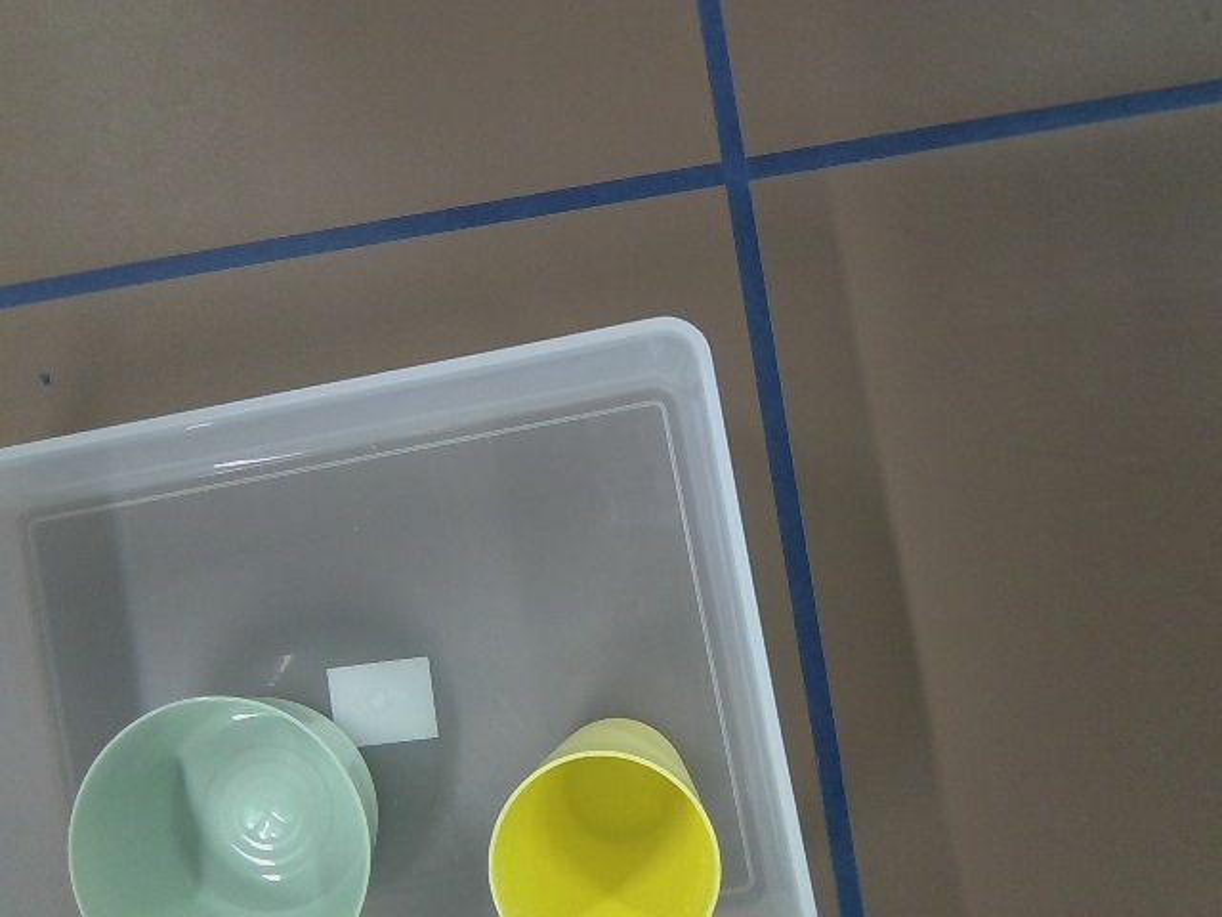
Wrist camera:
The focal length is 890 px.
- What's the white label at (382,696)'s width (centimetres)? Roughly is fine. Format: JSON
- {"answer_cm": 5}
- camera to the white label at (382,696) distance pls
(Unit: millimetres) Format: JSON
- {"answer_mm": 388}
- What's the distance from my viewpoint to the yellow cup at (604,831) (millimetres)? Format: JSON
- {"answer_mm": 370}
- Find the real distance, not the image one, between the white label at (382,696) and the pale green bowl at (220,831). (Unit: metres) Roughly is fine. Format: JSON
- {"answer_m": 0.09}
